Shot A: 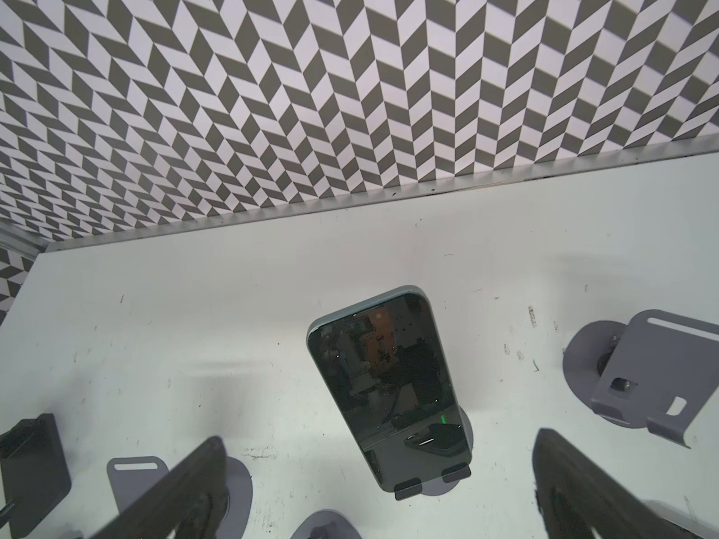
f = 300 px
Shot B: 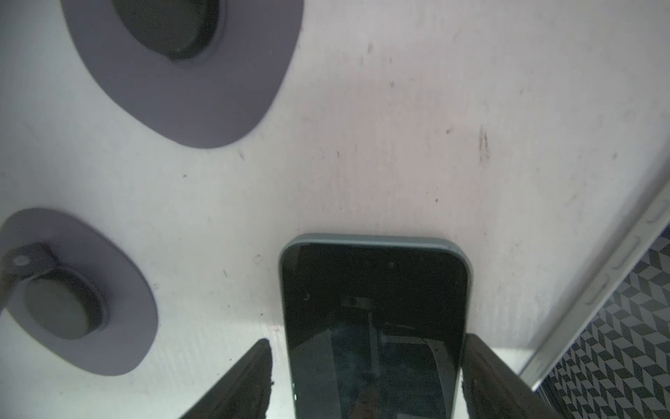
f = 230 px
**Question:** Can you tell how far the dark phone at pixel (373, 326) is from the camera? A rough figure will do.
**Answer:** Roughly 9 centimetres.

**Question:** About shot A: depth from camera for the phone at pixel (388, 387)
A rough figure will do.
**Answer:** Roughly 17 centimetres.

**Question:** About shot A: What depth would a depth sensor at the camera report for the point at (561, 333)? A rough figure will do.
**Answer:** Roughly 28 centimetres.

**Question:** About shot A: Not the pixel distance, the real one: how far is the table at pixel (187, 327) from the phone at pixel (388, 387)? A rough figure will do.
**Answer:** Roughly 33 centimetres.

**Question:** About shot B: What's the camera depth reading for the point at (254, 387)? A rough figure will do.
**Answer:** Roughly 8 centimetres.

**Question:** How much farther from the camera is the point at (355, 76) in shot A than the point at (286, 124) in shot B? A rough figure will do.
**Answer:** 21 centimetres.

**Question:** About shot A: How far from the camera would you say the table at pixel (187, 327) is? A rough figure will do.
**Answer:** Roughly 40 centimetres.

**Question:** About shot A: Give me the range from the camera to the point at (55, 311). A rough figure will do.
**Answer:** Roughly 48 centimetres.

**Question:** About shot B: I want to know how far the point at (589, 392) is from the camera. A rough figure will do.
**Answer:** Roughly 9 centimetres.

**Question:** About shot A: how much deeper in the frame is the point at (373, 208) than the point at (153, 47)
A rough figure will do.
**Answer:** Roughly 13 centimetres.

